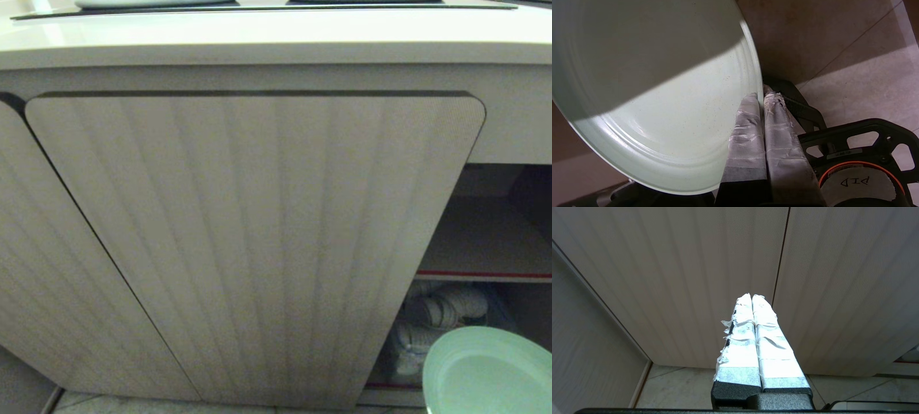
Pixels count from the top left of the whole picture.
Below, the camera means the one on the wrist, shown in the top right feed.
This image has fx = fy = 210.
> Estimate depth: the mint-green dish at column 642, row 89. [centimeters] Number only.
19.0
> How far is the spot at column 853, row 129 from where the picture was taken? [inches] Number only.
9.9
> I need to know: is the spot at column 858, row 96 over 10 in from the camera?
Yes.
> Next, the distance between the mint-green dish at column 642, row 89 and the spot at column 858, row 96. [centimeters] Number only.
64.5
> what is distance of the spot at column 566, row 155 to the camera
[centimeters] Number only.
95.2
